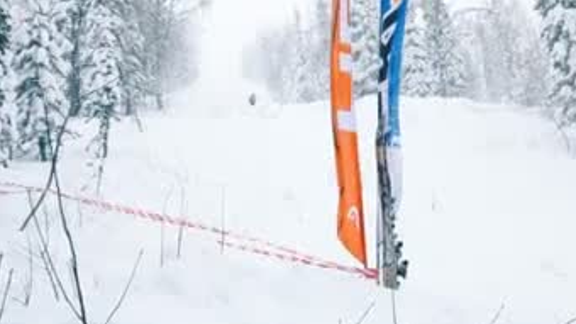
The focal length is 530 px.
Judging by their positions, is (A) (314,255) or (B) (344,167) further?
(A) (314,255)

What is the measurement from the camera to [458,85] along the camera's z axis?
40762mm

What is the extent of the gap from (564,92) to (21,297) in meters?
22.4

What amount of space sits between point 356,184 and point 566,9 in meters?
19.4

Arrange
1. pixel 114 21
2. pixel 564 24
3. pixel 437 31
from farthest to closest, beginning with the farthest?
1. pixel 437 31
2. pixel 114 21
3. pixel 564 24

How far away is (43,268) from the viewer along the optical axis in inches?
158

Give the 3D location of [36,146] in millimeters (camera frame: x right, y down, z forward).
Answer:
(-9860, -610, 20924)

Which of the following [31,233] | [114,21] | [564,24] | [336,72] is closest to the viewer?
[336,72]

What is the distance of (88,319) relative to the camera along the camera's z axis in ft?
10.4

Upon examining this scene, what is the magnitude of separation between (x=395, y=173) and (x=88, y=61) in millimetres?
25431

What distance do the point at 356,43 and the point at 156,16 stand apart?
15.4 m

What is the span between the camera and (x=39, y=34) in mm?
18854

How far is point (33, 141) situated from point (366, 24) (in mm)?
22411

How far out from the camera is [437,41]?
32.8 meters

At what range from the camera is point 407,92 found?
33572 mm

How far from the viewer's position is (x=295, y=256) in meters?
5.22

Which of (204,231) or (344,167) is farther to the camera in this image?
(204,231)

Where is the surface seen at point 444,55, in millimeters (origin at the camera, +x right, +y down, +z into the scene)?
(10803, -7357, 36083)

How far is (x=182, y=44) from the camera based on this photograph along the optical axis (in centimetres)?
6162

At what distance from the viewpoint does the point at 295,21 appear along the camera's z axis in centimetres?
7278

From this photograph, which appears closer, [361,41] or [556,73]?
[556,73]

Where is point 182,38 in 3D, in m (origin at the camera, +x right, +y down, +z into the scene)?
(-11.98, -14.07, 59.98)

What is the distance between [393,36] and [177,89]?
211 feet
